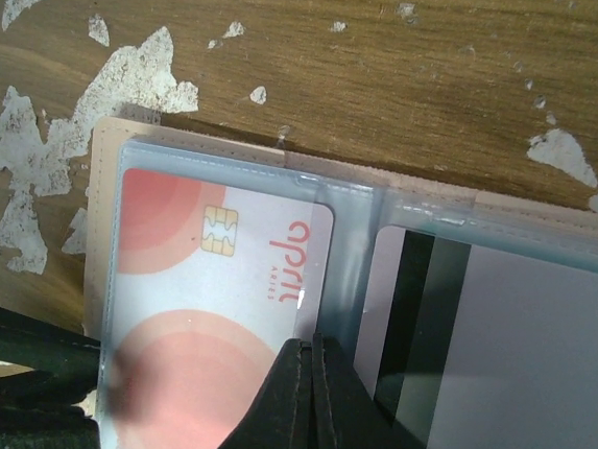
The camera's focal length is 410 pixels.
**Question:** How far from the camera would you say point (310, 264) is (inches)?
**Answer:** 3.6 inches

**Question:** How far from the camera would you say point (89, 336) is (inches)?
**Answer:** 5.0 inches

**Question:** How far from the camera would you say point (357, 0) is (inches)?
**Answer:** 3.5 inches

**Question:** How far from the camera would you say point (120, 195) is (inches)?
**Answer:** 4.1 inches

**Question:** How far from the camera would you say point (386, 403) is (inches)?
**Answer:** 3.3 inches

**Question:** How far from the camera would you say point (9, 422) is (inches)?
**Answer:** 3.5 inches

